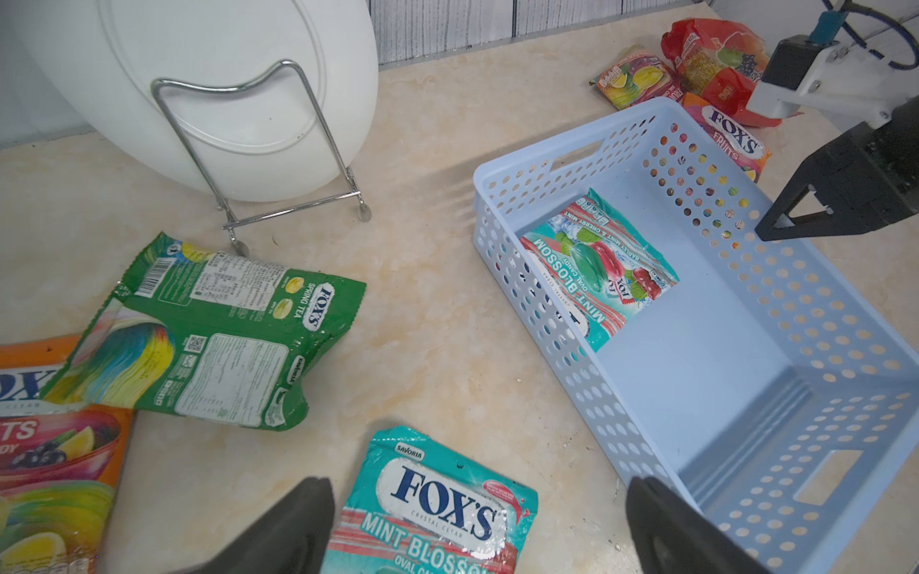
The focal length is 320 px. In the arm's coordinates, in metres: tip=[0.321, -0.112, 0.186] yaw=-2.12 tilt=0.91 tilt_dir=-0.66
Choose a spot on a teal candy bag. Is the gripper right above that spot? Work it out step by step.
Teal candy bag: pixel (435, 515)
Going straight down, the gripper lands at: (439, 471)
Error right in the picture ≈ -0.002 m
Error up in the picture ≈ -0.026 m
Picture right, in the arm's axes = (cos(yaw), sin(yaw)) = (cos(-2.12), sin(-2.12)) = (-0.522, -0.853)
Picture up, in the arm's axes = (-sin(yaw), cos(yaw)) = (0.853, -0.522)
Move = error right · picture right + error up · picture up = -0.002 · (-0.522, -0.853) + (-0.026) · (0.853, -0.522) = (-0.021, 0.015) m
Target = tip + move = (0.321, -0.112) + (-0.021, 0.015) = (0.300, -0.097) m
Length of the move = √((-0.021)² + 0.015²) = 0.026 m
Lined up (within 0.02 m)? 0.026 ≥ 0.02, so no
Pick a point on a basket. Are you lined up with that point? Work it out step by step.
Basket: pixel (748, 395)
Going straight down, the gripper lands at: (439, 471)
Error right in the picture ≈ 0.295 m
Error up in the picture ≈ 0.061 m
Picture right, in the arm's axes = (cos(yaw), sin(yaw)) = (cos(-2.12), sin(-2.12)) = (-0.522, -0.853)
Picture up, in the arm's axes = (-sin(yaw), cos(yaw)) = (0.853, -0.522)
Move = error right · picture right + error up · picture up = 0.295 · (-0.522, -0.853) + 0.061 · (0.853, -0.522) = (-0.102, -0.283) m
Target = tip + move = (0.321, -0.112) + (-0.102, -0.283) = (0.219, -0.395) m
Length of the move = √((-0.102)² + (-0.283)²) = 0.301 m
Lined up (within 0.02 m)? 0.301 ≥ 0.02, so no
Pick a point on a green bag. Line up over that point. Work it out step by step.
Green bag: pixel (208, 331)
Going straight down, the gripper lands at: (439, 471)
Error right in the picture ≈ -0.180 m
Error up in the picture ≈ 0.091 m
Picture right, in the arm's axes = (cos(yaw), sin(yaw)) = (cos(-2.12), sin(-2.12)) = (-0.522, -0.853)
Picture up, in the arm's axes = (-sin(yaw), cos(yaw)) = (0.853, -0.522)
Move = error right · picture right + error up · picture up = -0.180 · (-0.522, -0.853) + 0.091 · (0.853, -0.522) = (0.172, 0.106) m
Target = tip + move = (0.321, -0.112) + (0.172, 0.106) = (0.493, -0.006) m
Length of the move = √(0.172² + 0.106²) = 0.202 m
Lined up already (within 0.02 m)? 0.202 ≥ 0.02, so no
